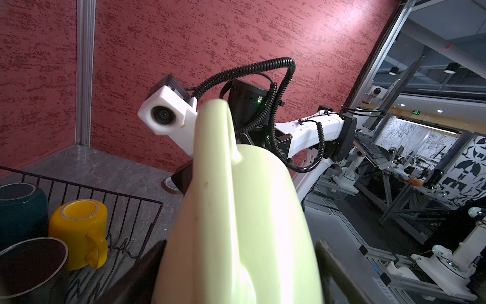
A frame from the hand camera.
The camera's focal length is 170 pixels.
If your eyes travel up the frame, which of the yellow mug at pixel [78, 220] or the dark mug at pixel [43, 273] is the final one they meet?
The yellow mug
If the yellow mug at pixel [78, 220] slid straight away from the gripper, which way would it move across this image, right or left?
Left
To group a napkin with the yellow mug at pixel [78, 220], which side of the photo, right or left, should it be placed on?
Left
